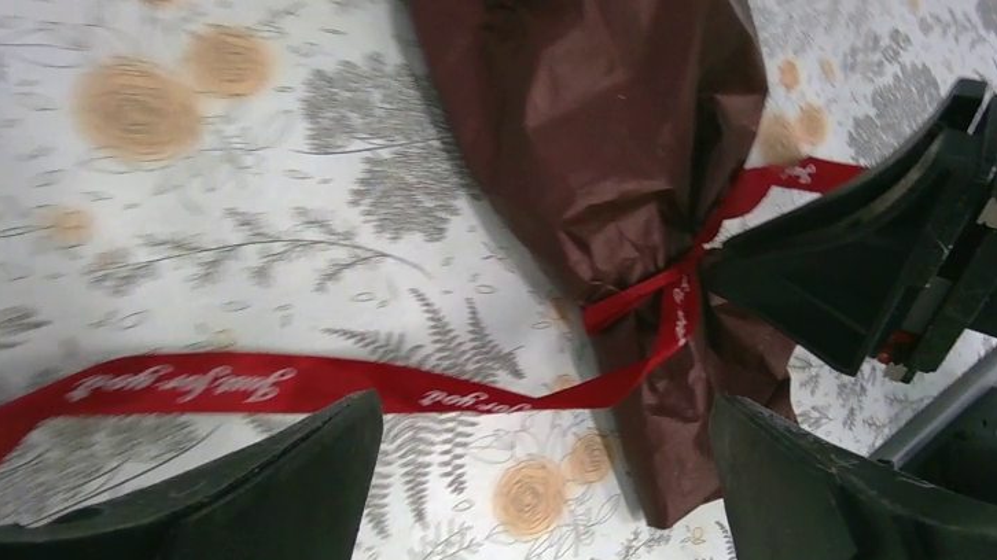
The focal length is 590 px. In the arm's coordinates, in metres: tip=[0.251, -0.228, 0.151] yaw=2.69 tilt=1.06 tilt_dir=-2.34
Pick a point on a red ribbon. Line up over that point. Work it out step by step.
Red ribbon: at (194, 383)
Spot straight below the gripper: (403, 402)
Error right in the picture ≈ -0.082 m
Error up in the picture ≈ 0.007 m
Picture right, in the arm's axes = (cos(yaw), sin(yaw)) = (cos(2.69), sin(2.69)) = (-0.900, 0.436)
Picture up, in the arm's axes = (-sin(yaw), cos(yaw)) = (-0.436, -0.900)
Move = error right × picture right + error up × picture up = -0.082 × (-0.900, 0.436) + 0.007 × (-0.436, -0.900) = (0.071, -0.042) m
New position = tip + move = (0.251, -0.228) + (0.071, -0.042) = (0.322, -0.270) m
Distance to move = √(0.071² + (-0.042)²) = 0.082 m
Already lined up (within 0.02 m)? 0.082 ≥ 0.02, so no
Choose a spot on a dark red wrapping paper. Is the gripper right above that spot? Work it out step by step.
Dark red wrapping paper: at (602, 92)
Spot straight below the gripper: (403, 402)
Error right in the picture ≈ 0.064 m
Error up in the picture ≈ 0.133 m
Picture right, in the arm's axes = (cos(yaw), sin(yaw)) = (cos(2.69), sin(2.69)) = (-0.900, 0.436)
Picture up, in the arm's axes = (-sin(yaw), cos(yaw)) = (-0.436, -0.900)
Move = error right × picture right + error up × picture up = 0.064 × (-0.900, 0.436) + 0.133 × (-0.436, -0.900) = (-0.116, -0.092) m
New position = tip + move = (0.251, -0.228) + (-0.116, -0.092) = (0.135, -0.320) m
Distance to move = √((-0.116)² + (-0.092)²) = 0.148 m
Lined up (within 0.02 m)? 0.148 ≥ 0.02, so no
